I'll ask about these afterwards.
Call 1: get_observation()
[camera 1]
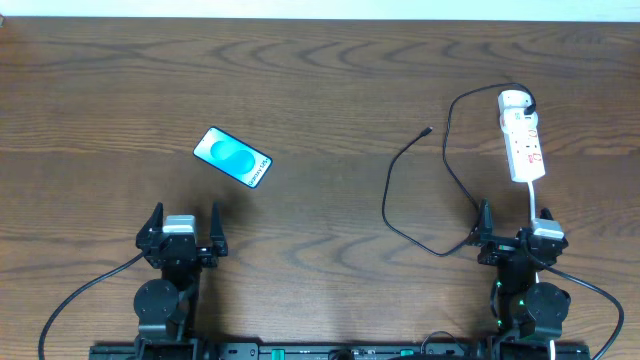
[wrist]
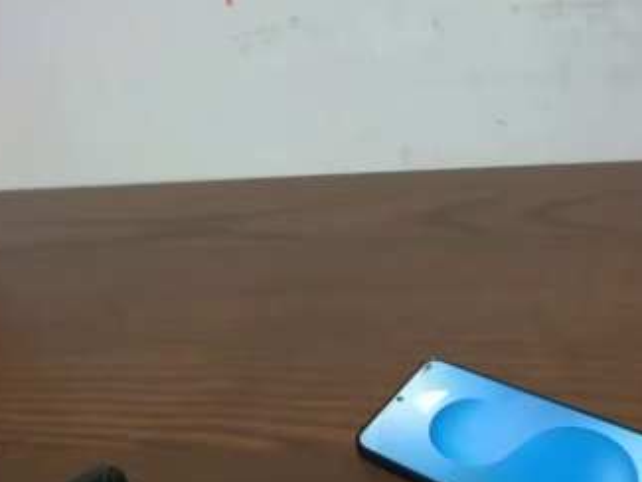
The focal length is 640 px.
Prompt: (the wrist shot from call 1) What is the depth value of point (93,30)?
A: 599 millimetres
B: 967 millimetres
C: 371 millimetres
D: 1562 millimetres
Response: A

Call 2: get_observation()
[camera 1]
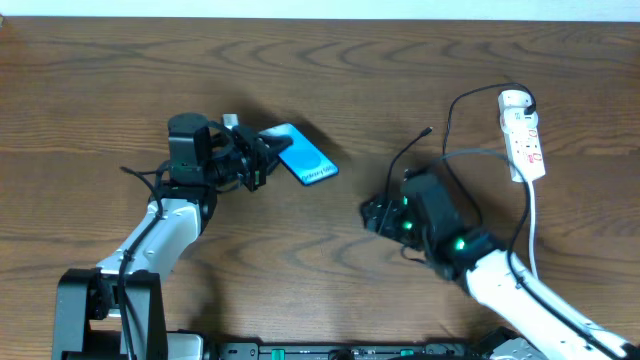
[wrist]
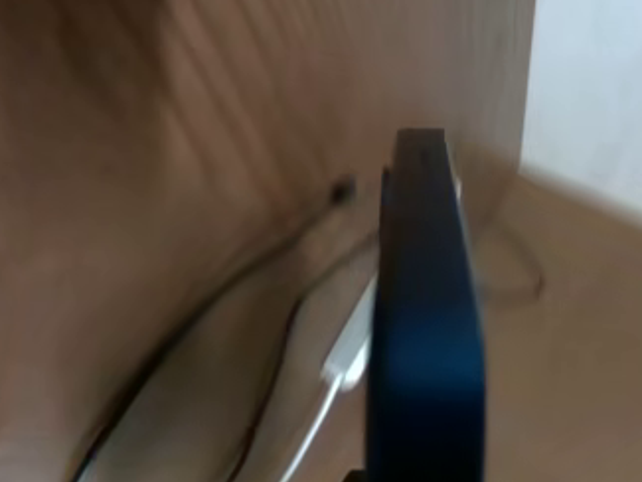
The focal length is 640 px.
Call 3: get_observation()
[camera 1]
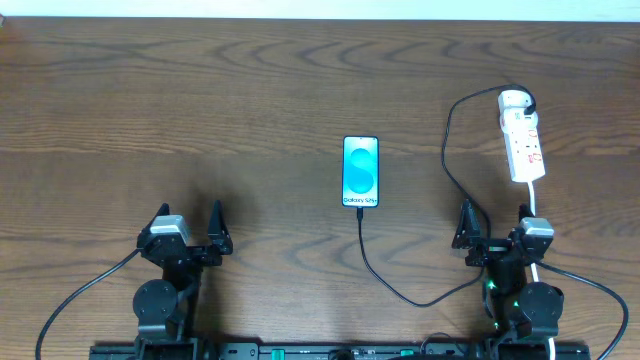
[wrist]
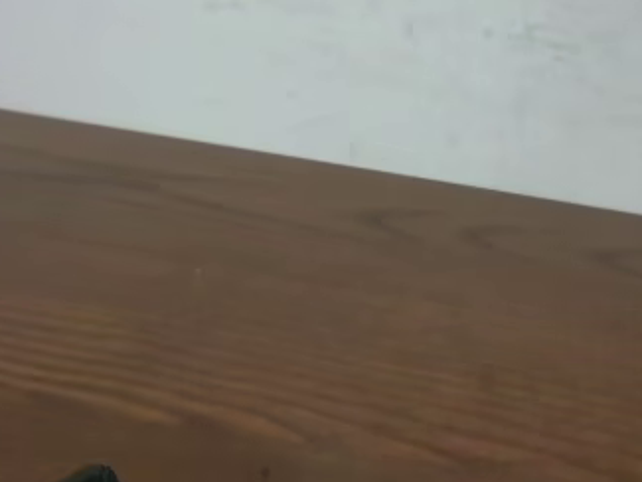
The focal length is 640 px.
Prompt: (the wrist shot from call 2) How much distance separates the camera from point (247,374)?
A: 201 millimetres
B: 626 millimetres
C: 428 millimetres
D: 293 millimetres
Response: C

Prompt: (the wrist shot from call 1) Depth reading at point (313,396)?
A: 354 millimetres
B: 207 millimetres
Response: A

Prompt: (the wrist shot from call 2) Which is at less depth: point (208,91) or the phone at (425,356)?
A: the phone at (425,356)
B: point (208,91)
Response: A

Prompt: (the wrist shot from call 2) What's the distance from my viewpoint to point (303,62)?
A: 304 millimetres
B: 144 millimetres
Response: A

